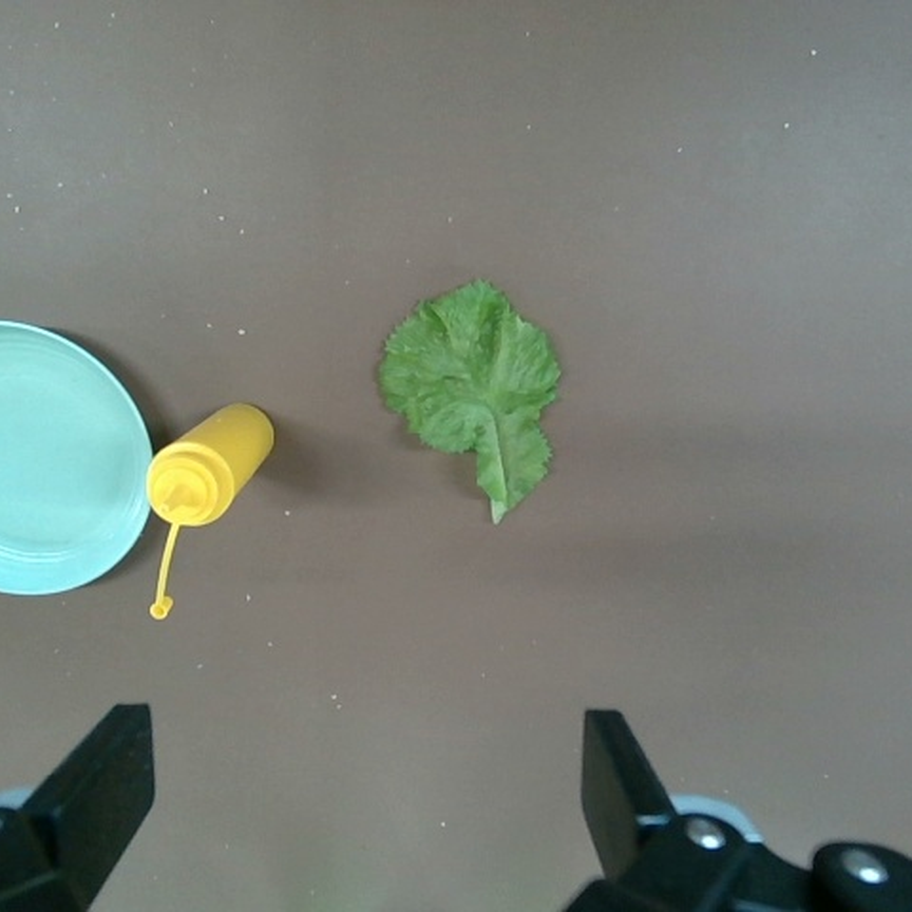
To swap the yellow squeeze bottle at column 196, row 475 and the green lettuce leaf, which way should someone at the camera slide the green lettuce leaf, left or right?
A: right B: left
B
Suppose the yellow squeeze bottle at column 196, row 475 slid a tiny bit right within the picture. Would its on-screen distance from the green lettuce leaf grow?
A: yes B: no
B
